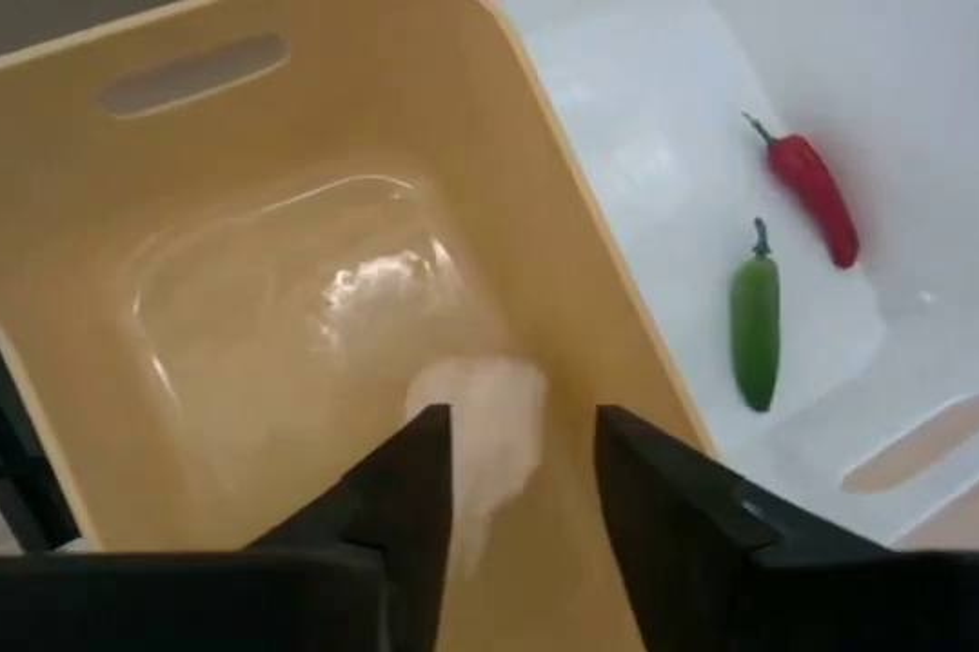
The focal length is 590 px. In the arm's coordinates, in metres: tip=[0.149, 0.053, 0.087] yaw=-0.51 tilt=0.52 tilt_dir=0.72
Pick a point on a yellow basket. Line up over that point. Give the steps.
Yellow basket: at (9, 109)
Going straight down, the gripper lands at: (449, 426)
Offset right in the image ≈ -0.106 m
Offset up in the image ≈ 0.069 m
Image right, in the arm's axes = (cos(yaw), sin(yaw)) = (cos(-0.51), sin(-0.51)) = (0.873, -0.488)
Image up, in the arm's axes = (-sin(yaw), cos(yaw)) = (0.488, 0.873)
Move = offset right × image right + offset up × image up = -0.106 × (0.873, -0.488) + 0.069 × (0.488, 0.873) = (-0.059, 0.112) m
Target = tip + move = (0.149, 0.053) + (-0.059, 0.112) = (0.090, 0.165) m
Length of the move = √((-0.059)² + 0.112²) = 0.127 m
Lined up before the move (within 0.02 m)? 0.127 ≥ 0.02, so no
